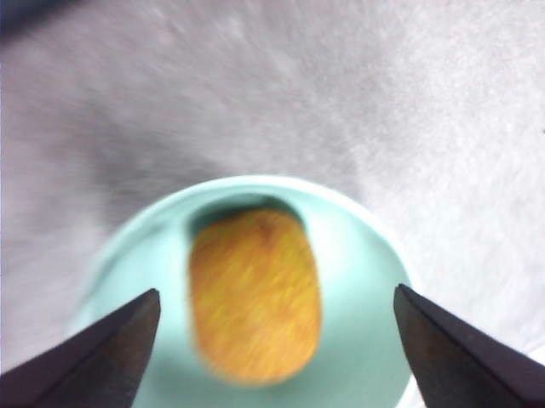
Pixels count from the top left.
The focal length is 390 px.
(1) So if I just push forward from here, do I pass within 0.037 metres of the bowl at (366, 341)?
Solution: no
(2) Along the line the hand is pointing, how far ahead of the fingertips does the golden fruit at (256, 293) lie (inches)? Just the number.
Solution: 0.7
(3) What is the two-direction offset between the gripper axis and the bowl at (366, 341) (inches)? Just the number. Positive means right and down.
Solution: (1.7, 2.4)
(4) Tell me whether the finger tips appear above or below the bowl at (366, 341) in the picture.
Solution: above
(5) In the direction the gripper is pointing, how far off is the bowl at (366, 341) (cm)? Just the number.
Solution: 5.4
